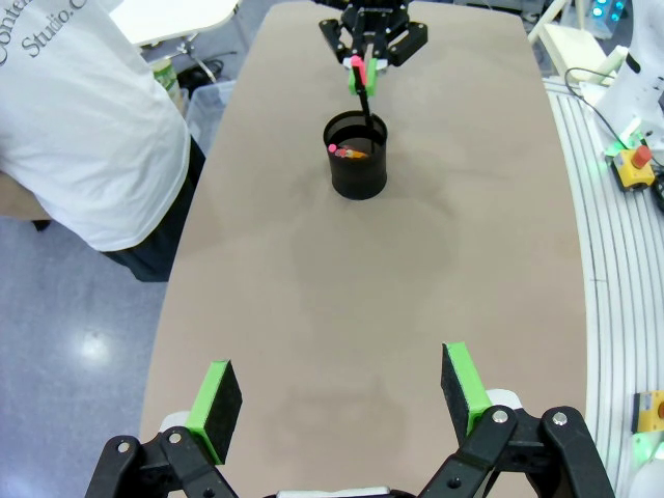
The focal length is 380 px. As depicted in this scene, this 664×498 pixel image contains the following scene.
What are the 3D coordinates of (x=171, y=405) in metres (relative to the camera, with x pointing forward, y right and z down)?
(0.454, -0.223, 0.202)

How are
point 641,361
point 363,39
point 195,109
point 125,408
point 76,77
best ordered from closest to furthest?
1. point 363,39
2. point 76,77
3. point 641,361
4. point 125,408
5. point 195,109

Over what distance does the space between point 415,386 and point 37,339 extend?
2040mm

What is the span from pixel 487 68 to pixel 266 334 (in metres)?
0.616

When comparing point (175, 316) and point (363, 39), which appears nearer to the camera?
point (363, 39)

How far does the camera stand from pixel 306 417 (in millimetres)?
436

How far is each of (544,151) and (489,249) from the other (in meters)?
0.217

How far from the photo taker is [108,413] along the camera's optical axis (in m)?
1.377

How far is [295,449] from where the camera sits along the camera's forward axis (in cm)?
42.1

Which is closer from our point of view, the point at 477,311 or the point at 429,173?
the point at 477,311

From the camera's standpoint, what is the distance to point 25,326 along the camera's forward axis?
1574 mm

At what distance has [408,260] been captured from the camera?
1.633ft

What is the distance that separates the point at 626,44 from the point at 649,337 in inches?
109.70

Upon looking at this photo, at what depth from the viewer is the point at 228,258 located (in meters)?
0.526

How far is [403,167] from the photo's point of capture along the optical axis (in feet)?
1.815

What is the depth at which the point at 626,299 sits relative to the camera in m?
0.565

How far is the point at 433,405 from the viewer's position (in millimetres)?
426

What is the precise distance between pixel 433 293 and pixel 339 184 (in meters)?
0.195

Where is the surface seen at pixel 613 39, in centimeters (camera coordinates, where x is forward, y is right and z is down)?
(192.7, 211.1, -164.5)

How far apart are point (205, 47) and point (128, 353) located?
1.940 metres

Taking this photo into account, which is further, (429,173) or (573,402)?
(429,173)

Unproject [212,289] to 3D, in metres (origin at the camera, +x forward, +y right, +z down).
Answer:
(0.511, -0.173, 0.046)

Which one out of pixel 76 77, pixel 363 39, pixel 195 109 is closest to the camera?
pixel 363 39
